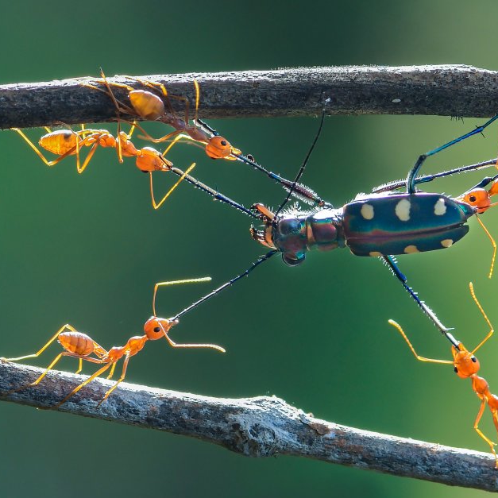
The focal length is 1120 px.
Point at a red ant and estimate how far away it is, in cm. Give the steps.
Location: (115, 353)
Opposite edges: (9, 391), (210, 279)
Span in the image = sqrt((210 - 9)^2 + (391 - 279)^2) = 230 px
Real span: about 1.7 cm
Depth = focal length * real span / span in the image = 1120 * 1.7 / 230 = 8.3 cm
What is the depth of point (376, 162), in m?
0.11
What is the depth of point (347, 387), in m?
0.10
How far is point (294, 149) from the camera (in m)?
0.10
